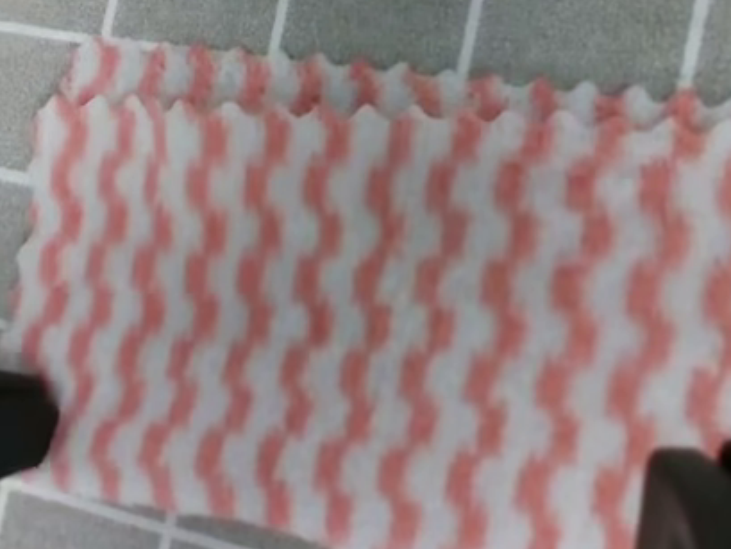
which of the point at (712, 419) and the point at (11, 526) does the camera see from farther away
the point at (11, 526)
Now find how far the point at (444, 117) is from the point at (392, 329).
5.0 cm
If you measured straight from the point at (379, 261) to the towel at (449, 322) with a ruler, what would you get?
2.2 cm
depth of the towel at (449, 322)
24.6 cm
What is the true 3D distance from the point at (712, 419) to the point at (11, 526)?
17.0 cm
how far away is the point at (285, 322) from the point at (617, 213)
7.9 cm
